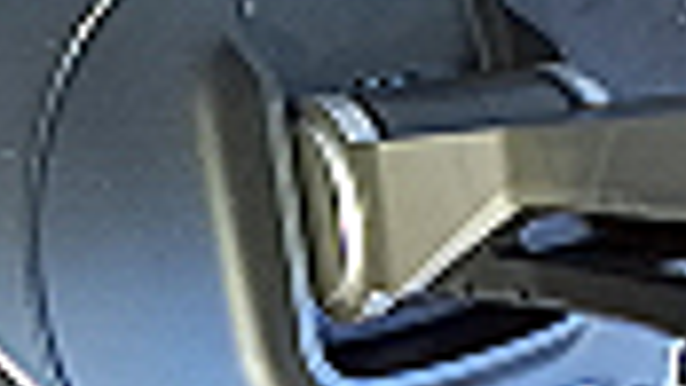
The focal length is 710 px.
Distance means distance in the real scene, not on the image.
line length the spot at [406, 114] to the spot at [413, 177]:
3 inches
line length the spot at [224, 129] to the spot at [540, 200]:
8 inches
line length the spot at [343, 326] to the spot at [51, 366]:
7 inches
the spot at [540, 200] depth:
10 inches
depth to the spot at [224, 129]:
16 inches
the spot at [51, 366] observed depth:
14 inches
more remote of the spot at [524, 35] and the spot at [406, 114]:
the spot at [524, 35]
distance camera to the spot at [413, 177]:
12 inches
